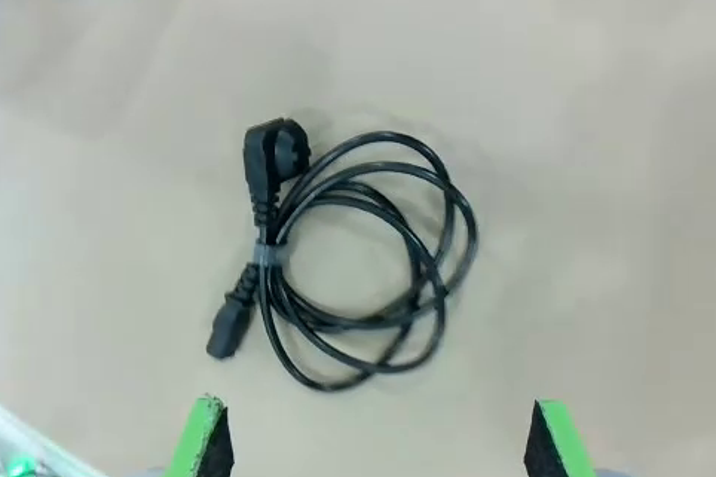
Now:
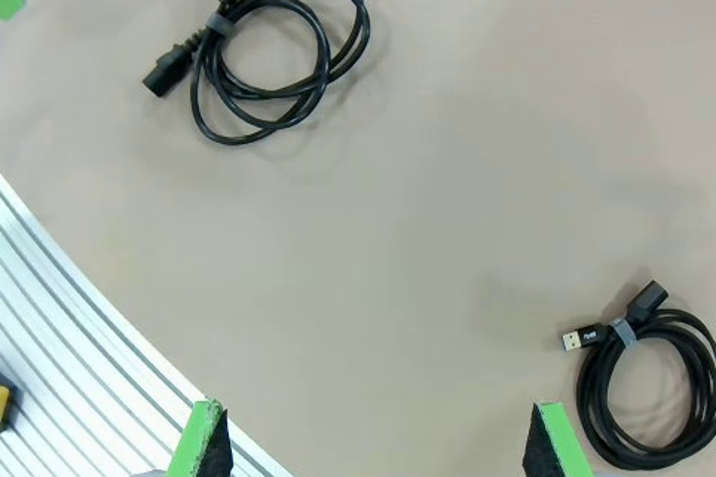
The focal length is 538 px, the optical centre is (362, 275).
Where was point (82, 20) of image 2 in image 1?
[84, 268]
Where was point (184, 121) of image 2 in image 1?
[277, 373]
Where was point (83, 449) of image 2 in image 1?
out of view
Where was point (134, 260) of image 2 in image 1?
out of view
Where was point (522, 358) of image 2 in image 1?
out of view
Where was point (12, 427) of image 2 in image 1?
out of view
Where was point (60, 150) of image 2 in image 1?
[140, 431]
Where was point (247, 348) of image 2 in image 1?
out of view
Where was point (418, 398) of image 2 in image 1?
out of view
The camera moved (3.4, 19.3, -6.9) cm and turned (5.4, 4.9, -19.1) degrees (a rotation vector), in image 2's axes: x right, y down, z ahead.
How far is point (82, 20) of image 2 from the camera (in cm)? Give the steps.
Same point in image 1: (84, 268)
Lens distortion: too large to triangulate
Depth ≈ 41.2 cm
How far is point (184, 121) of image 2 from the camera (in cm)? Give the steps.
Same point in image 1: (277, 373)
Lens distortion: too large to triangulate
Depth ≈ 40.2 cm
